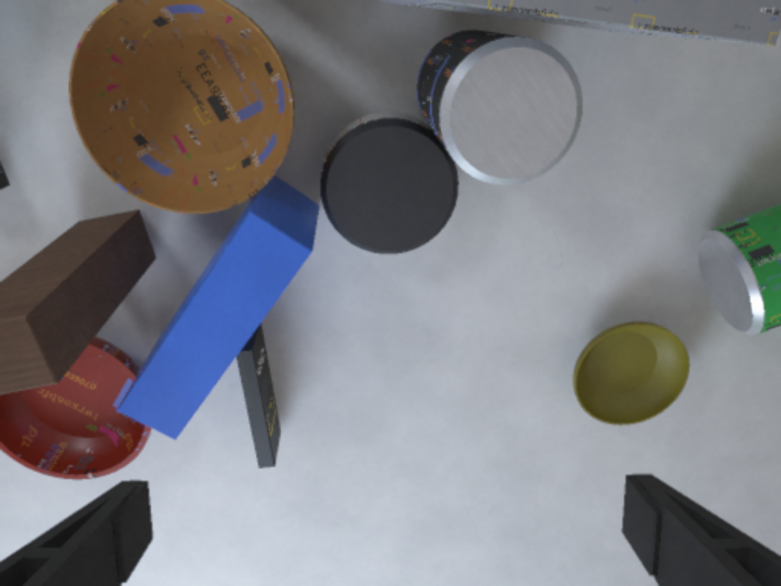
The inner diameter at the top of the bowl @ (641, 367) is 81mm.
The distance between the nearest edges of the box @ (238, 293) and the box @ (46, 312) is 30mm.
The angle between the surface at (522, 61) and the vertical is 90°.
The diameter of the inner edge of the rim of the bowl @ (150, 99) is 114mm.
